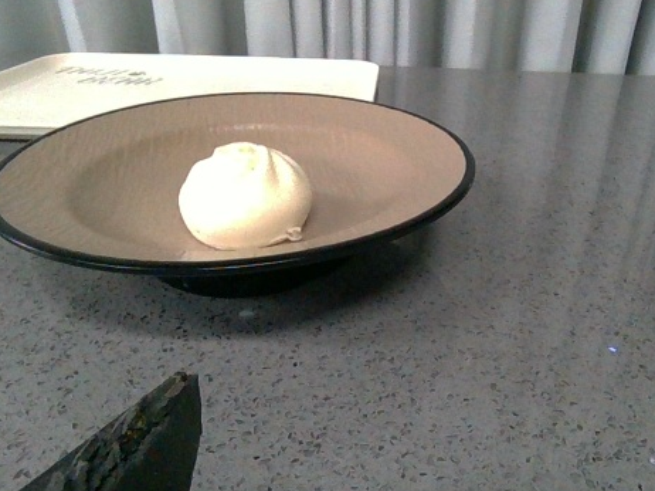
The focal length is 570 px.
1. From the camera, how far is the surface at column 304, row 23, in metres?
about 0.689 m
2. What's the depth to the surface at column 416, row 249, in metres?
about 0.292 m
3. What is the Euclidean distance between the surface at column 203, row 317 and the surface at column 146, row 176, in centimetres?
about 10.4 cm
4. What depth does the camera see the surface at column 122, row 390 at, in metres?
about 0.205 m
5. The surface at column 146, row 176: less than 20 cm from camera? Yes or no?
no
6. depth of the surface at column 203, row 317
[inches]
about 9.6 in
